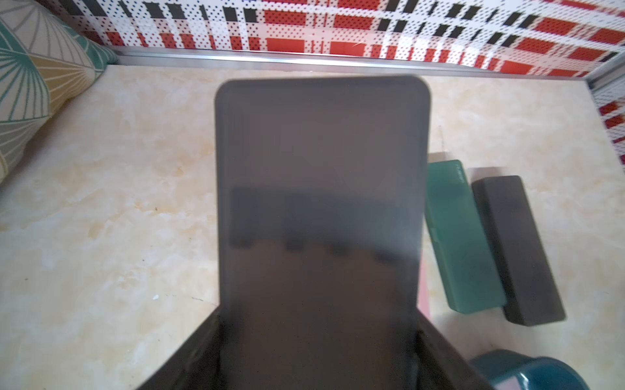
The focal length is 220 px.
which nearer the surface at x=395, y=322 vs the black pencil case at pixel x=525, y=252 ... the surface at x=395, y=322
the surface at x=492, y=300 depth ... 11.3 in
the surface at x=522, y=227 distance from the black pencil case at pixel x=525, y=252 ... 1.3 in
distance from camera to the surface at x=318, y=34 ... 15.0 in
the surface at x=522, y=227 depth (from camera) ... 12.5 in
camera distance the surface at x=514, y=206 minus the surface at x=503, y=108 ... -3.0 in
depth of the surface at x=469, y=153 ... 14.3 in
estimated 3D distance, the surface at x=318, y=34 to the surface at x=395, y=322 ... 16.9 in
